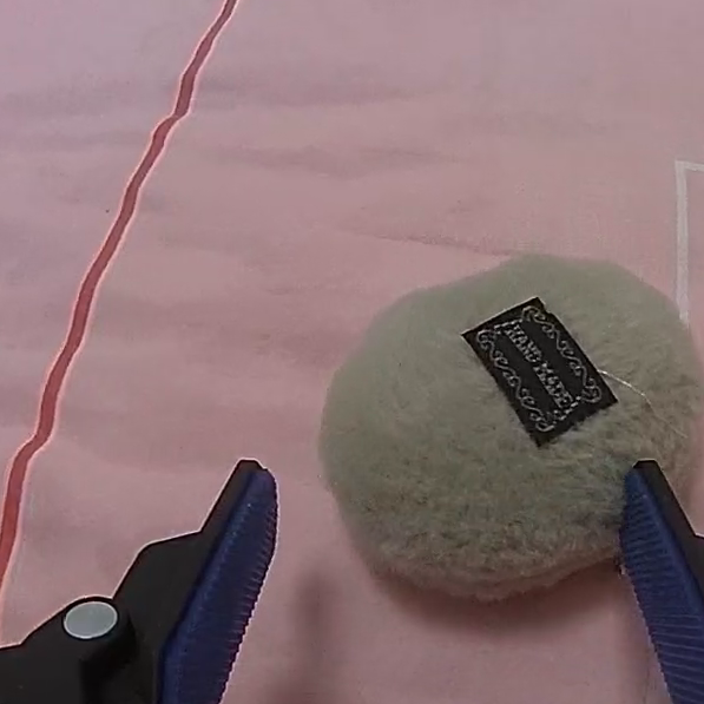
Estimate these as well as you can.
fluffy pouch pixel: x=513, y=439
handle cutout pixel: Handle cutout not visible.
